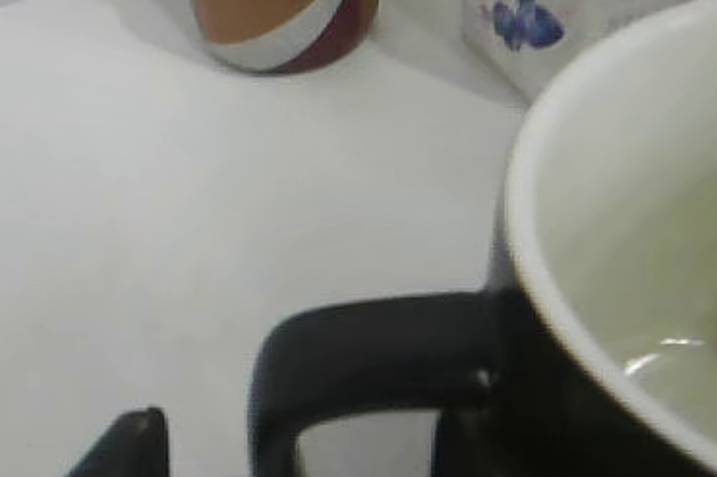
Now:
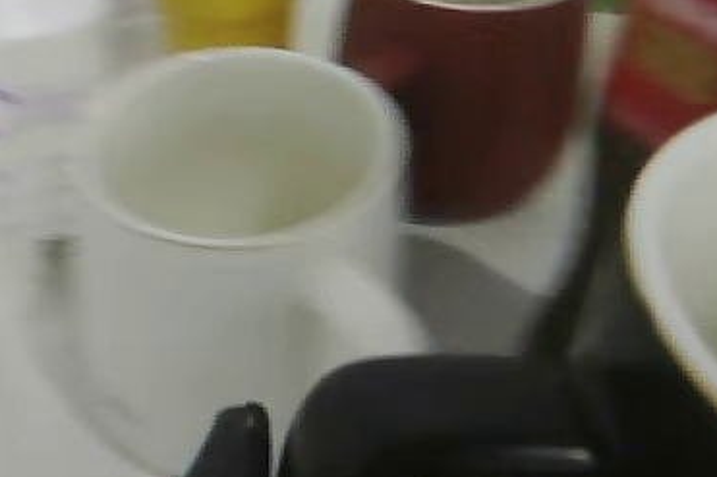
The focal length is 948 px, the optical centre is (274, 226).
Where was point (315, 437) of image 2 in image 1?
on the gripper
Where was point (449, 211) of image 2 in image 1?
out of view
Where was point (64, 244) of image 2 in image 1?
hidden
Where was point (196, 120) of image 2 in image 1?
out of view
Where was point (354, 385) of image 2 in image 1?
on the gripper
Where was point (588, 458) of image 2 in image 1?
on the gripper
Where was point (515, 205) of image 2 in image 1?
out of view
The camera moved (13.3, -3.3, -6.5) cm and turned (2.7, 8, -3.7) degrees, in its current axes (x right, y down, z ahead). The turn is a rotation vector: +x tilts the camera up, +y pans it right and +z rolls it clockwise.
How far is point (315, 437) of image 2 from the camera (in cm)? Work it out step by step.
Same point in image 1: it moves with the camera, so can't triangulate
Depth ≈ 9.2 cm
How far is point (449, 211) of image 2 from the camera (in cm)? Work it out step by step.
Same point in image 1: out of view, so can't triangulate
Depth ≈ 33.3 cm
